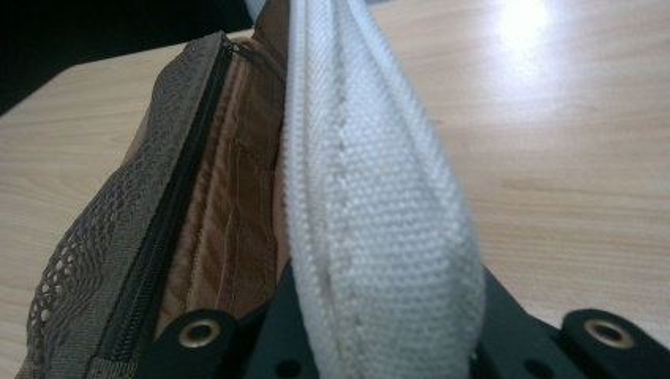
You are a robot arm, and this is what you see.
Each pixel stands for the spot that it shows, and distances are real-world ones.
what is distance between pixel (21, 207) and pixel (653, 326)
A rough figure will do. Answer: 45 cm
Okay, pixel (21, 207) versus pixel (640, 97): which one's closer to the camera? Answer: Pixel (640, 97)
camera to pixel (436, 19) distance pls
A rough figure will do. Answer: 32 cm
